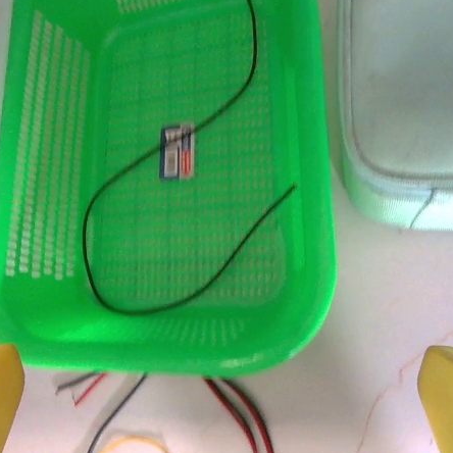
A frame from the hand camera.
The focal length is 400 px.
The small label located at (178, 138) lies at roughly 15.1 inches from the camera.
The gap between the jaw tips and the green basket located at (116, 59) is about 16.0 inches.
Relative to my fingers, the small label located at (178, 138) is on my left.
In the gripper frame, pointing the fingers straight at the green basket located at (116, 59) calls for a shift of 4.3 inches to the left and 1.4 inches up.
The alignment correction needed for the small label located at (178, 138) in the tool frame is 1.6 inches to the left and 1.1 inches down.
